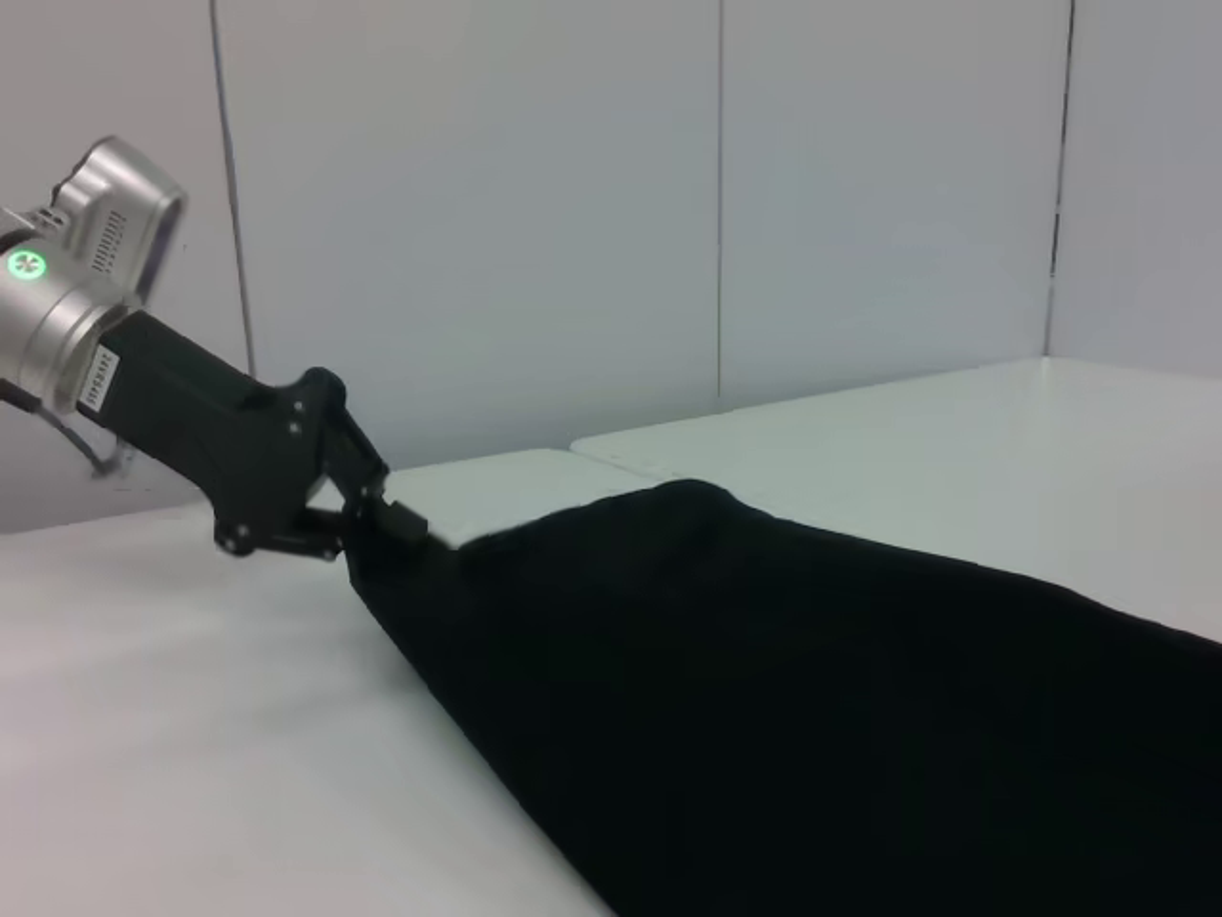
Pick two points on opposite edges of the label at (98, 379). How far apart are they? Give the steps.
Real size ≈ 2.5 cm
Edges: (88, 408), (110, 351)
Size in the image = √((110 - 88)² + (408 - 351)²) = 61 px
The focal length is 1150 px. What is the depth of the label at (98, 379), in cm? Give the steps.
Distance = focal length · real size / size in the image = 1150 · 2.5 / 61 = 47.1 cm
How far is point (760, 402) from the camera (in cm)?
101.5
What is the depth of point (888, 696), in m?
0.427
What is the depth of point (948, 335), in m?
1.107
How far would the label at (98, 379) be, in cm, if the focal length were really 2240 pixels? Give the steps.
Distance = focal length · real size / size in the image = 2240 · 2.5 / 61 = 91.8 cm
